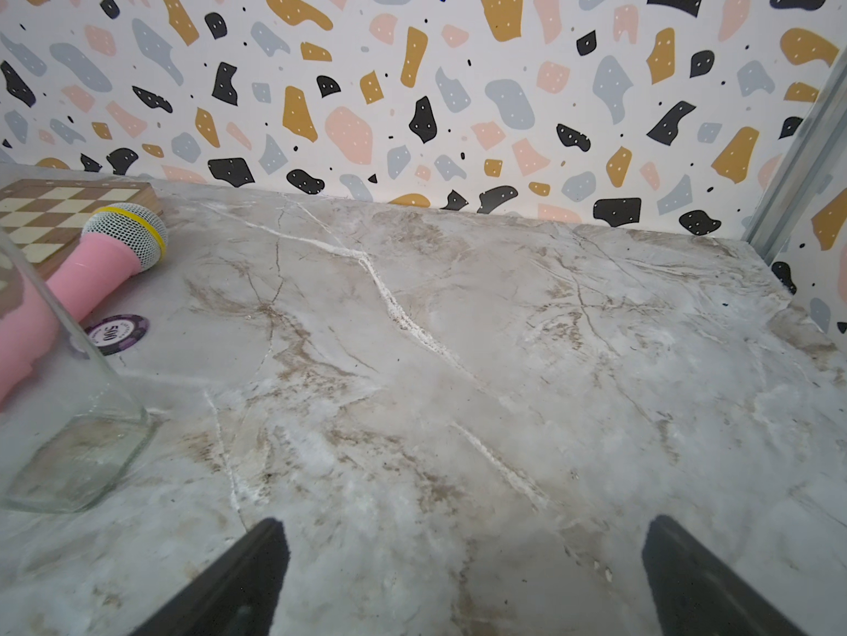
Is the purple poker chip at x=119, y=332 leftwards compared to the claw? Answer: Yes
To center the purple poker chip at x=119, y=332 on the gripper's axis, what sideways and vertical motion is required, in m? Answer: Left: 0.250m, down: 0.032m
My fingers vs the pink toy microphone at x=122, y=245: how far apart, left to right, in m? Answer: Left: 0.269m
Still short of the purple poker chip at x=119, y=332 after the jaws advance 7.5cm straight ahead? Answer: Yes
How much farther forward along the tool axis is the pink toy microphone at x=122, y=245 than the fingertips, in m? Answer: 0.216m
